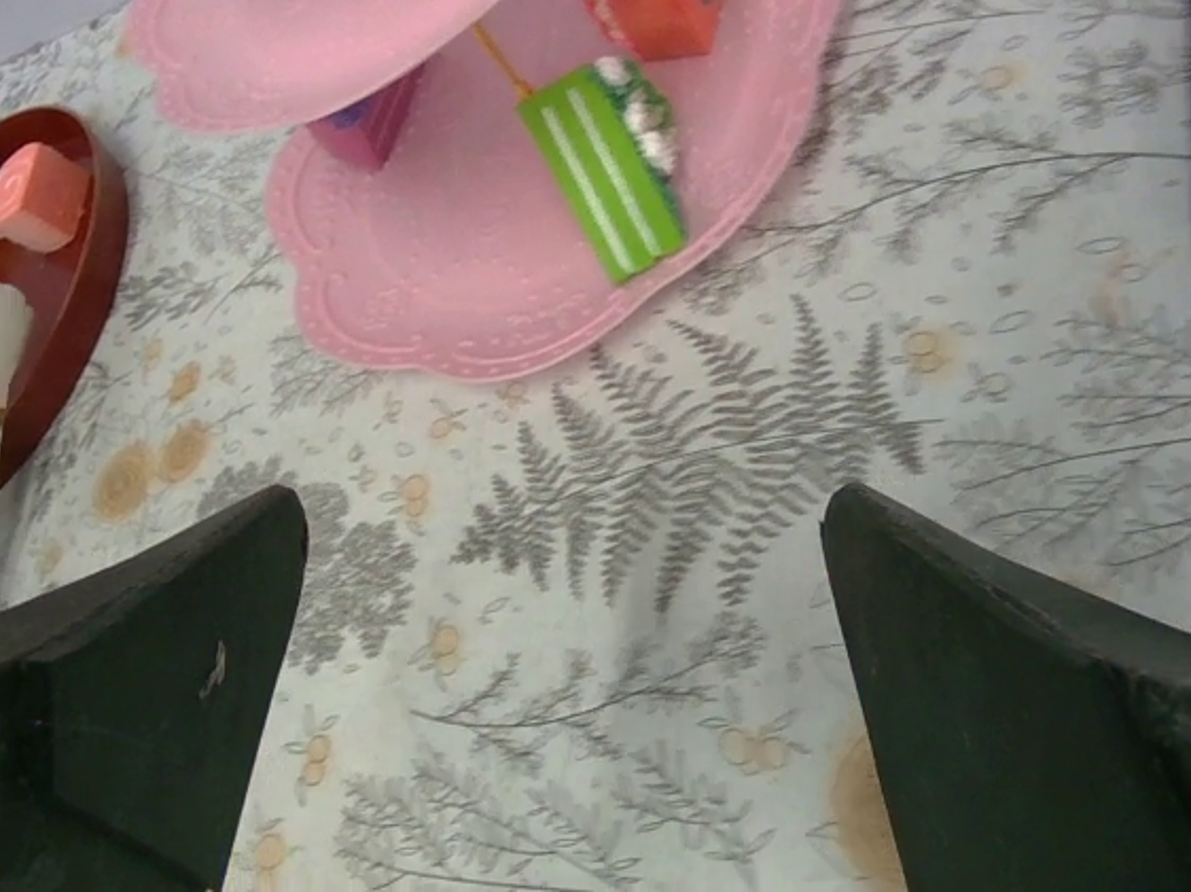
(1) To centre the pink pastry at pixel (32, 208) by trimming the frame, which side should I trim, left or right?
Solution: right
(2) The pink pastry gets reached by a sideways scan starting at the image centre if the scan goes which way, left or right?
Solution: left
